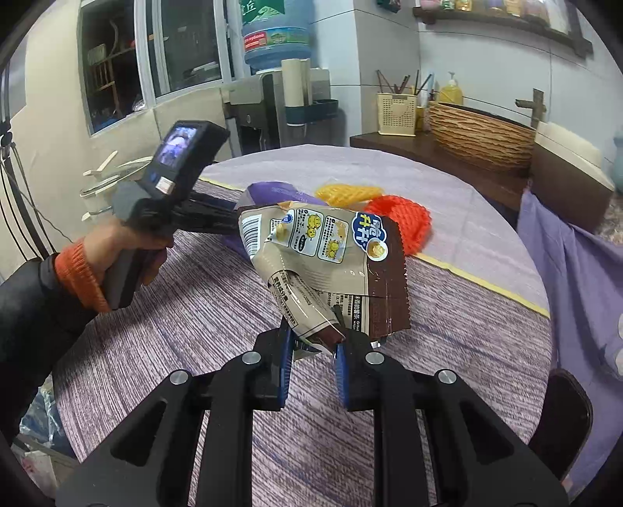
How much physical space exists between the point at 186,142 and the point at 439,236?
1.026 ft

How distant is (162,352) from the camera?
18.6 cm

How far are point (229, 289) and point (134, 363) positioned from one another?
0.14m

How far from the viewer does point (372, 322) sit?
119mm

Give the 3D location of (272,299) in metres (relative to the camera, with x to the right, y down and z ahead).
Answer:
(-0.040, 0.047, 0.233)

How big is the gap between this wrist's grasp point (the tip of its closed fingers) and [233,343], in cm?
10.8

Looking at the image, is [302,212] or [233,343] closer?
[302,212]

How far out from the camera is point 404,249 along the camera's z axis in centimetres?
25.8

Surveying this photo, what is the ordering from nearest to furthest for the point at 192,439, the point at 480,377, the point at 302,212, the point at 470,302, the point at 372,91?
the point at 192,439, the point at 302,212, the point at 480,377, the point at 470,302, the point at 372,91

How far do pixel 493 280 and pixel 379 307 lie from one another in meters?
0.20

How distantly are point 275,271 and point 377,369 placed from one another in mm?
58

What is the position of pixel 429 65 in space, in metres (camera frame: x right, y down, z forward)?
(0.506, -0.805, 0.707)

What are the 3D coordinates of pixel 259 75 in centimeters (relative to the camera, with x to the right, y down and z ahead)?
(-17.3, -57.4, 60.9)

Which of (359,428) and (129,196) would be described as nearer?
(359,428)

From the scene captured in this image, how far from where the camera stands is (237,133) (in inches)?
37.51

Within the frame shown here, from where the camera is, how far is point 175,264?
285 mm

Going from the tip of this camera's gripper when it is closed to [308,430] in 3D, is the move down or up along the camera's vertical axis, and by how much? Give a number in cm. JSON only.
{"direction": "down", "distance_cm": 9.0}

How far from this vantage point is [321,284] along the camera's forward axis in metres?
0.12

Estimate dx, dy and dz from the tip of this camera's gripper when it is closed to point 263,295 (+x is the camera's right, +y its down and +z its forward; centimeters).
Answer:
(-5.1, 0.7, 10.9)

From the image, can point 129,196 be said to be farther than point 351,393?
Yes

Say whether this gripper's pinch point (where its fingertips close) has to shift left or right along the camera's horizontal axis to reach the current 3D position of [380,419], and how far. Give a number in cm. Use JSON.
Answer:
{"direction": "right", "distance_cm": 1.7}

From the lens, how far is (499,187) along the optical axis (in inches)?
16.02

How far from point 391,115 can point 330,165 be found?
1.395 ft

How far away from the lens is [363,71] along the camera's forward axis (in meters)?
0.63

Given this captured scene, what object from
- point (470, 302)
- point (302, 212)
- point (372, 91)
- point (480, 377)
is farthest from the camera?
point (372, 91)

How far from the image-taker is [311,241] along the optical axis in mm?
121

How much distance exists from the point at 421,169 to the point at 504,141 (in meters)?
0.25
